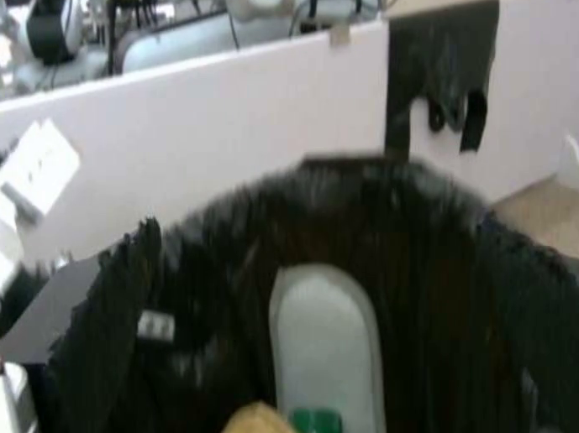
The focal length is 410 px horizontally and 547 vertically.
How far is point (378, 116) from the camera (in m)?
0.817
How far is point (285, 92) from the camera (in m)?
0.720
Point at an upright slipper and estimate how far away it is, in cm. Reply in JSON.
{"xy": [322, 340], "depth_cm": 28.0}
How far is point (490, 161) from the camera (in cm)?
100.5
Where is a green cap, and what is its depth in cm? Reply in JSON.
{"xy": [317, 426], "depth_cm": 27.0}
